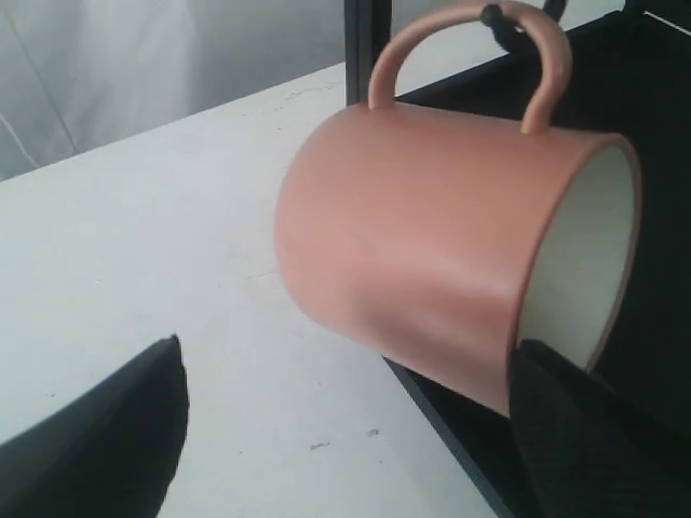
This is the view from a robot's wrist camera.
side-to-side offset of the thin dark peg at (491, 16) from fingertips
About 3.8 cm to the right, I think.

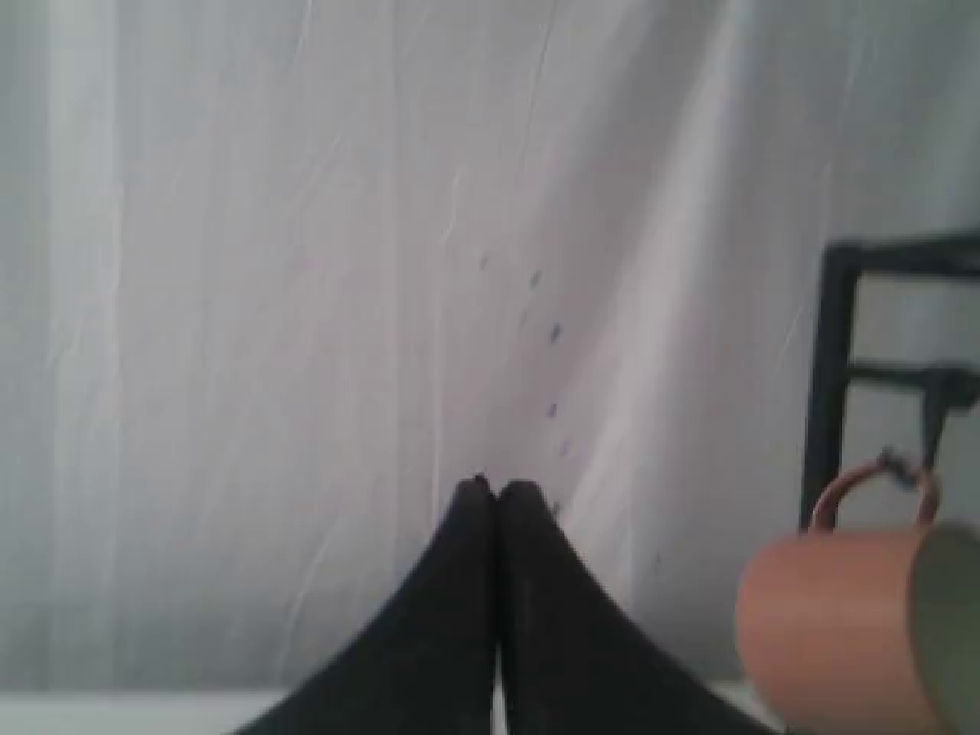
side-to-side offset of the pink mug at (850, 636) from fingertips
About 14.7 cm to the right, I think.

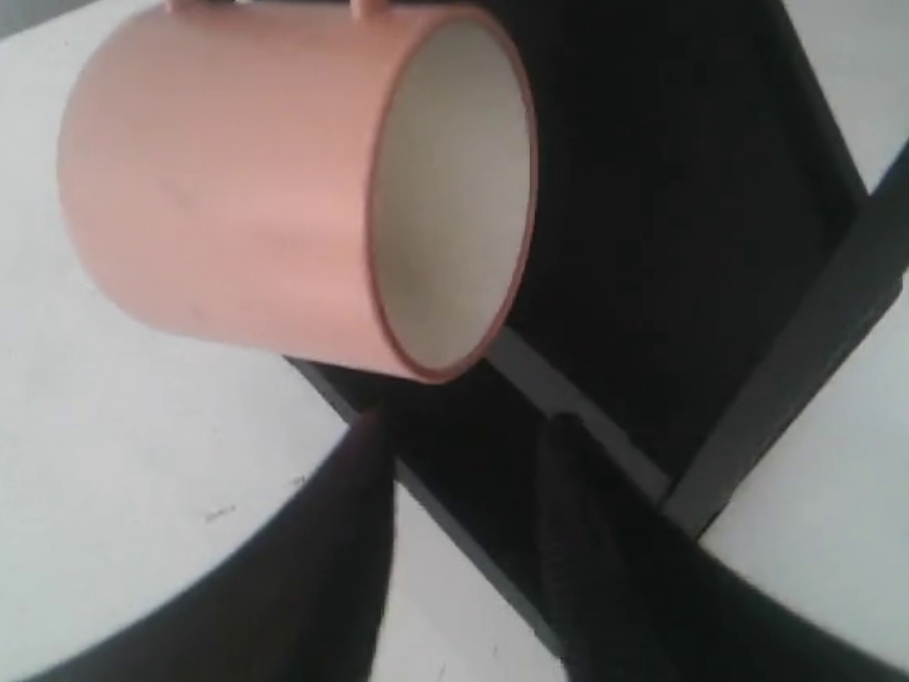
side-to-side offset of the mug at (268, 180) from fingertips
About 3.9 cm to the left, I think.

